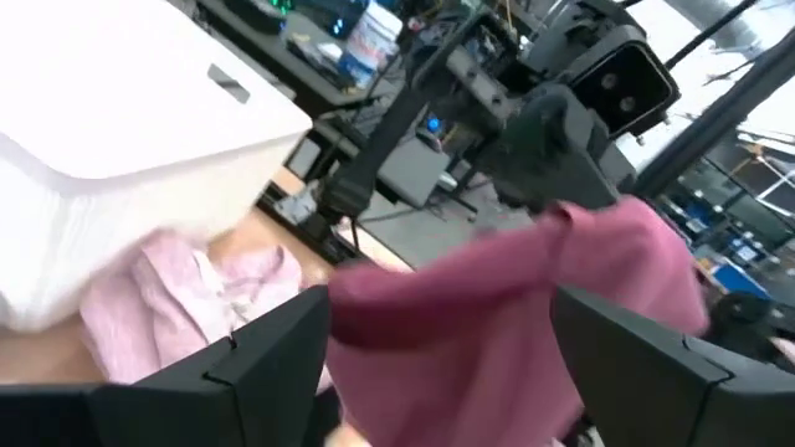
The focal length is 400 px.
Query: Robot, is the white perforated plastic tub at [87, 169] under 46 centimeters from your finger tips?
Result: Yes
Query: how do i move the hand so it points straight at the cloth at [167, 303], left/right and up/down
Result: Left by 23.5 centimeters, down by 14.3 centimeters
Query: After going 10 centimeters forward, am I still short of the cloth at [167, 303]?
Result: Yes
